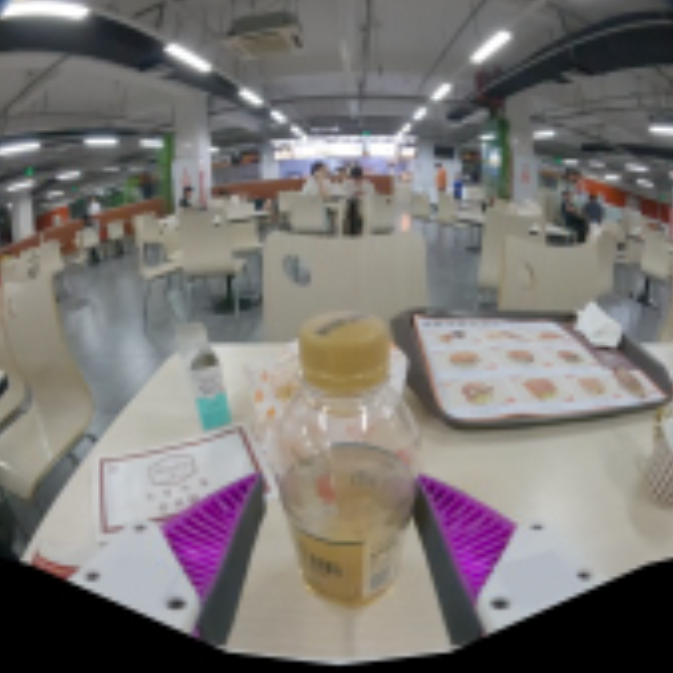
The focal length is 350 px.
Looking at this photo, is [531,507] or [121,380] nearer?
[531,507]

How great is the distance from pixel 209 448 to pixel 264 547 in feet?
0.411

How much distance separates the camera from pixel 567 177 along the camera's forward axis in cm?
547.5

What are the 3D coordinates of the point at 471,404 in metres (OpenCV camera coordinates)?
(0.148, 0.073, 0.356)

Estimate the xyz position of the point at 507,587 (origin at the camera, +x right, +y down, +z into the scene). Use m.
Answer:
(0.042, 0.061, 0.059)

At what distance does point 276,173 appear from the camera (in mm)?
6807

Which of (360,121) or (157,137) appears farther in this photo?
(360,121)

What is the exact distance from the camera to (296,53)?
153.30 inches

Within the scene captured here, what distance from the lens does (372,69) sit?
4.616m

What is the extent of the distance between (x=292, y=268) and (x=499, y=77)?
5.719 m

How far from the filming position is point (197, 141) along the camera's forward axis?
5.387m

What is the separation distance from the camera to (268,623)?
15.6cm

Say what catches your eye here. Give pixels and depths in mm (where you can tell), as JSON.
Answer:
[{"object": "clear bottle", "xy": [348, 463]}, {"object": "white table", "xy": [571, 503], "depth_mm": 219}, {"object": "tray", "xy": [531, 372], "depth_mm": 399}]

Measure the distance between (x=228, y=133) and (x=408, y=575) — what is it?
8125 millimetres

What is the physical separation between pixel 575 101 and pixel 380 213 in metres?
4.675

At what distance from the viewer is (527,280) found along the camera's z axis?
26.78 inches

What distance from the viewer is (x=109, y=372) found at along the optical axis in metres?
1.870

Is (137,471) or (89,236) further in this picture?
(89,236)
